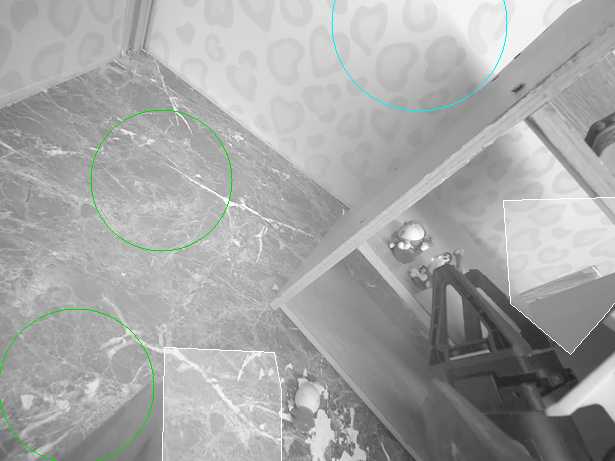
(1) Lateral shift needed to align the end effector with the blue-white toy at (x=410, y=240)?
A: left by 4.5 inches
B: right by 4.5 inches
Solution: B
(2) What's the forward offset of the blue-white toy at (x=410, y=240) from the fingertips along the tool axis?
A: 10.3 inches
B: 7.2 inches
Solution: B
